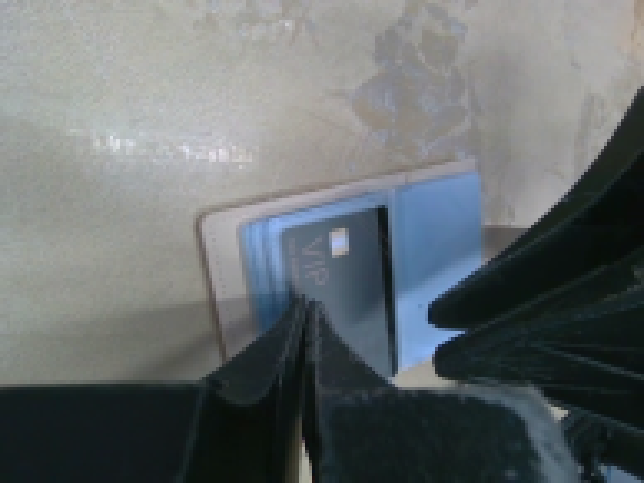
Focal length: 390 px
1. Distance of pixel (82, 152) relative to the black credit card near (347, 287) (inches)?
Close to 4.2 inches.
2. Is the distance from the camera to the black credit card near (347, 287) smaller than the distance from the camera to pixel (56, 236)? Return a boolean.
false
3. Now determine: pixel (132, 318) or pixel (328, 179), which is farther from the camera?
Pixel (328, 179), I'd say.
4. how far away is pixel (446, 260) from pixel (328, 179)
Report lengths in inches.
3.2 inches
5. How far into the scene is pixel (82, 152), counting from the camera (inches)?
Approximately 4.5 inches.
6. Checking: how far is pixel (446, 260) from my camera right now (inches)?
8.1 inches, roughly.
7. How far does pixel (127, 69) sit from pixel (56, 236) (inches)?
2.1 inches
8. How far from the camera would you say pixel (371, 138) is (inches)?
Maybe 7.0 inches.
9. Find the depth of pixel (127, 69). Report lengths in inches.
It's roughly 4.6 inches from the lens.
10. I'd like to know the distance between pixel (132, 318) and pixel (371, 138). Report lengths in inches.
That's roughly 4.8 inches.
